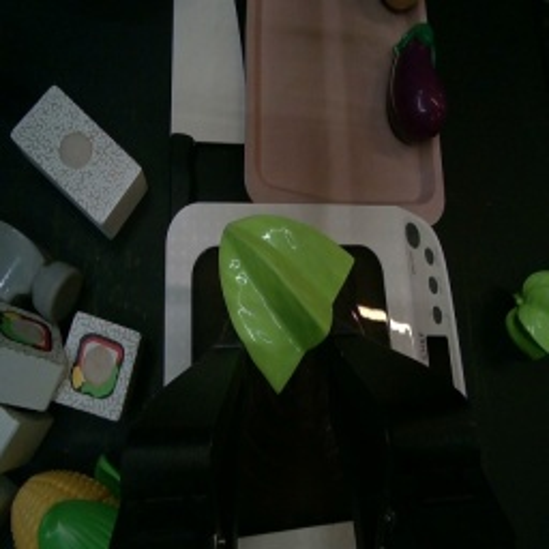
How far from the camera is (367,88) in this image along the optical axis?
0.822 feet

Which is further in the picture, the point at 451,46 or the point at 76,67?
the point at 451,46

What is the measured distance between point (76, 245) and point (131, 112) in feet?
0.245

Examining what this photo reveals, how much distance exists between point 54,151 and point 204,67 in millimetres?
104

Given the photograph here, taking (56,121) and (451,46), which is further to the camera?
(451,46)

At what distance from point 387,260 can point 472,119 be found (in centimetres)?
14.0

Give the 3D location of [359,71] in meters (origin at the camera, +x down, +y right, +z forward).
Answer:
(-0.116, 0.063, 0.252)

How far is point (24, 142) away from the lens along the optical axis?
0.188m

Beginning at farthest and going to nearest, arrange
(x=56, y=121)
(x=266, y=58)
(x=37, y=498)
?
1. (x=266, y=58)
2. (x=56, y=121)
3. (x=37, y=498)

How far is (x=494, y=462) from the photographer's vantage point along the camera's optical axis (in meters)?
0.218

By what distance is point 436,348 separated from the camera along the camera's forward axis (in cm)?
20.8

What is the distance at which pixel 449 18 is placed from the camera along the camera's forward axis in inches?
11.07

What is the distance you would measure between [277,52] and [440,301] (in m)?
0.173

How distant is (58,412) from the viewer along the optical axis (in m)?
0.179

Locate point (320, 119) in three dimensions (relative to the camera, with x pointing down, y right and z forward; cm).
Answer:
(-8.5, 3.2, 23.9)

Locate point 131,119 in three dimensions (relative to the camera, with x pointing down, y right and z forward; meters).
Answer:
(-0.078, -0.095, 0.220)

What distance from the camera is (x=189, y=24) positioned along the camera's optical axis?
23.8 cm

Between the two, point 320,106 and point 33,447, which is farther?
point 320,106

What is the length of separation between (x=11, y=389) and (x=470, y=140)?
12.51 inches

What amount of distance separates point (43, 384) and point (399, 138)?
9.72 inches

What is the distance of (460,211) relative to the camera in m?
0.249

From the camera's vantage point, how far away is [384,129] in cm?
24.7

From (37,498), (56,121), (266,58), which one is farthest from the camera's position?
(266,58)
